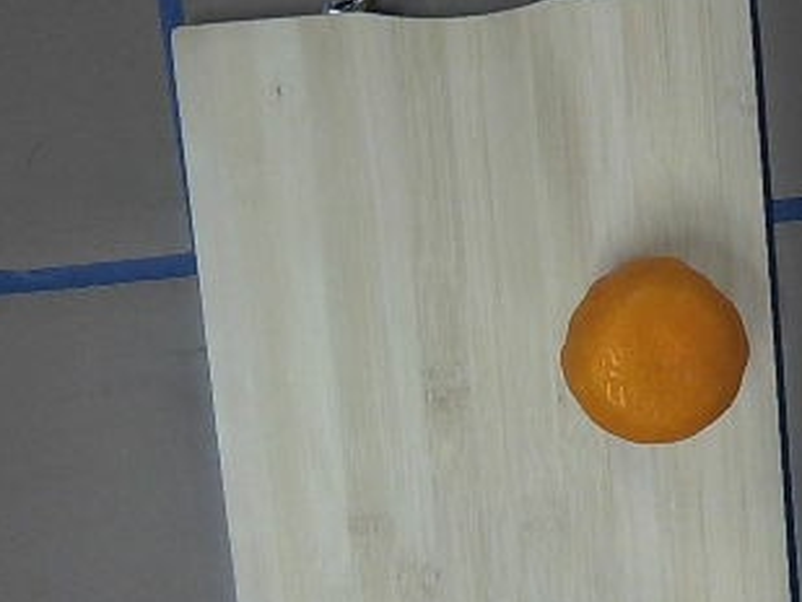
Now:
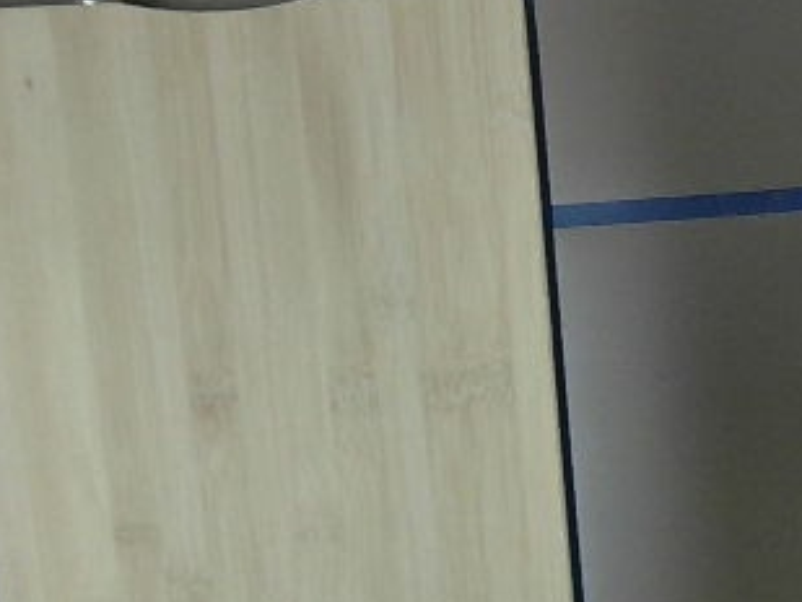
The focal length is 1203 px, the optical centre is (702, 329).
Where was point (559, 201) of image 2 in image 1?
[780, 195]
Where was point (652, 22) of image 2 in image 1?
out of view
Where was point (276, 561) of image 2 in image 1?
[503, 552]
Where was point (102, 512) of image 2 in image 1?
[339, 502]
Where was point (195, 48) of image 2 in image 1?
[432, 51]
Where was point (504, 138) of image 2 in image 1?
[728, 134]
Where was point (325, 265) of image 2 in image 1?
[554, 261]
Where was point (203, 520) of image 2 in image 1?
[435, 510]
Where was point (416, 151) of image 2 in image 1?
[642, 148]
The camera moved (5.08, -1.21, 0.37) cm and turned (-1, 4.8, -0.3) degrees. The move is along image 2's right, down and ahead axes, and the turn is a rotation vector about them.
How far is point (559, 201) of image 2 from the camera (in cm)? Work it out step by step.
Match in image 1: (780, 195)
Lens distortion: small
Corrected for the turn = (780, 195) rotated by (1, -4.8, 0.3) degrees = (680, 174)
Disparity in x = 680 - 559 = 121 px
Pixels from centre = 680 - 702 = -22 px
Depth = (focal length × move right - pixels from centre × move ahead) / disparity = (1203 × 5.08 - (-22) × 0.37) / 121 = (6111.24 - (-8.14)) / 121 = 6119.38 / 121 = 50.6 cm
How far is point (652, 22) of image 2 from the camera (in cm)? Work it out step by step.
Match in image 1: out of view, so can't triangulate
Estimated depth ≈ 50.4 cm
